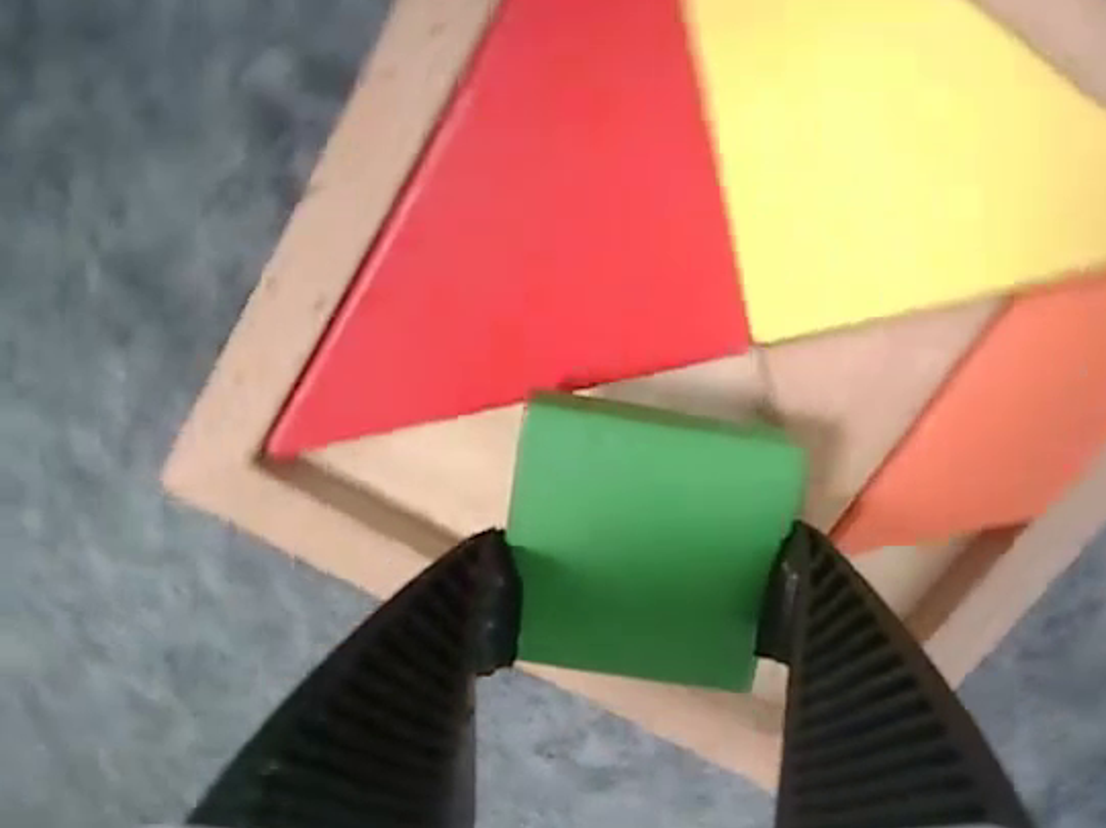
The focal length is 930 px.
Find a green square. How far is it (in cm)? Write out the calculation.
Position in the image: (651, 516)
Endpoints: (630, 676), (668, 411)
Size in pixels = √((668 - 630)² + (676 - 411)²) = 268 px
Real size ≈ 3.8 cm
Depth = focal length · real size / size in pixels = 930 · 3.8 / 268 = 13.2 cm
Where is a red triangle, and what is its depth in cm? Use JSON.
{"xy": [553, 252], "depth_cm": 13.4}
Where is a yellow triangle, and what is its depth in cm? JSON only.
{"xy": [910, 160], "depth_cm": 13.3}
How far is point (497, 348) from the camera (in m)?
0.139
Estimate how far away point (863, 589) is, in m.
0.112
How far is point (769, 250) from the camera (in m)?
0.136
